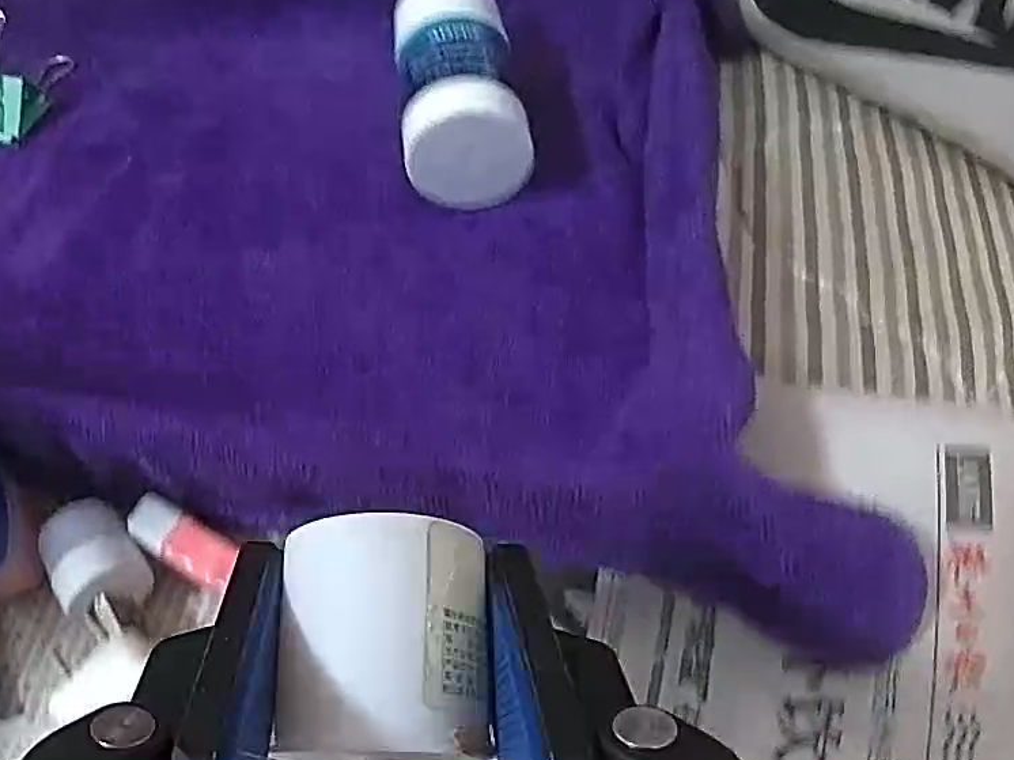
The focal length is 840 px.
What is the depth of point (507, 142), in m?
0.218
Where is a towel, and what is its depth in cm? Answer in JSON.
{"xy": [207, 273], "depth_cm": 24.0}
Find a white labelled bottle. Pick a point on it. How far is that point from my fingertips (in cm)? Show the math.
Where the fingertips would meet: pixel (391, 585), depth ≈ 12.9 cm
White labelled bottle: pixel (382, 649), depth ≈ 9.5 cm
Forward = object depth - fingertip depth = 9.5 - 12.9 = -3.4 cm
Right of the fingertips ≈ -0.1 cm
Down from the fingertips ≈ -0.2 cm
Distance = sqrt(forward^2 + right^2 + down^2) = sqrt((-3.4)^2 + (-0.1)^2 + (-0.2)^2) = 3.4 cm
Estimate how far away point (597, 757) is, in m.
0.072
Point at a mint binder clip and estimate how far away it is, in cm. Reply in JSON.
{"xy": [2, 104], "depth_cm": 29.3}
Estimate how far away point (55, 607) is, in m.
0.192
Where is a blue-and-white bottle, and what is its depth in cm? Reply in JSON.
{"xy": [457, 99], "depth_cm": 21.4}
